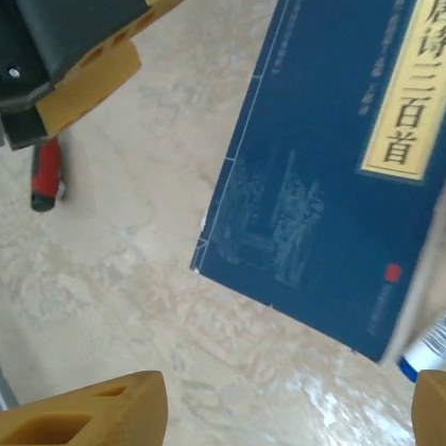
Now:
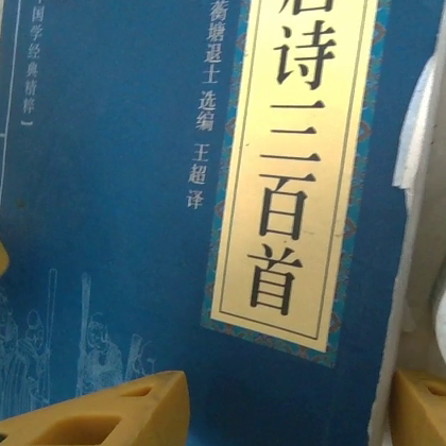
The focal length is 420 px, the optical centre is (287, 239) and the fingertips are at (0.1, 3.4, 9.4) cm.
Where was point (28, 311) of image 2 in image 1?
[255, 168]
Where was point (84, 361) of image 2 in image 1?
[283, 194]
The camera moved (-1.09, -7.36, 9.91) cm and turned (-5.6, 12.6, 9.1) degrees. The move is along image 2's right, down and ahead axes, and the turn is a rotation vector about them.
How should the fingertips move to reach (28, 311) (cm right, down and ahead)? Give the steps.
In image 1: (255, 168)
Lens distortion: small
With the camera's turn undone = (255, 168) rotated by (5.6, -12.6, -9.1) degrees = (142, 135)
Shift in y = 135 - 311 = -176 px
Pixels from centre = 135 - 239 = -104 px
Depth = (focal length · move down - pixels from centre · move ahead) / shift = (420 · (-7.36) - (-104) · 9.91) / (-176) = (-3091.2 - (-1030.64)) / (-176) = -2060.56 / (-176) = 11.7 cm
Right of the camera = (x - centre x) · depth / focal length = (28 - 287) · 11.7 / 420 = -7.2 cm
Down from the camera = (y - centre y) · depth / focal length = (311 - 239) · 11.7 / 420 = 2.0 cm
Offset = (right, down, depth) - fingertips = (-7.2, 2.0, 11.7) - (0.1, 3.4, 9.4) = (-7.3, -1.4, 2.3) cm
Between the fingers? no
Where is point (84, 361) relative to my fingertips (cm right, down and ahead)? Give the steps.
In image 1: (283, 194)
Lens distortion: small
With the camera's turn undone = (283, 194) rotated by (5.6, -12.6, -9.1) degrees = (178, 159)
Shift in y = 159 - 361 = -202 px
Pixels from centre = 159 - 239 = -80 px
Depth = (focal length · move down - pixels from centre · move ahead) / shift = (420 · (-7.36) - (-80) · 9.91) / (-202) = (-3091.2 - (-792.8)) / (-202) = -2298.4 / (-202) = 11.4 cm
Right of the camera = (x - centre x) · depth / focal length = (84 - 287) · 11.4 / 420 = -5.5 cm
Down from the camera = (y - centre y) · depth / focal length = (361 - 239) · 11.4 / 420 = 3.3 cm
Offset = (right, down, depth) - fingertips = (-5.5, 3.3, 11.4) - (0.1, 3.4, 9.4) = (-5.6, -0.1, 2.0) cm
Between the fingers? no
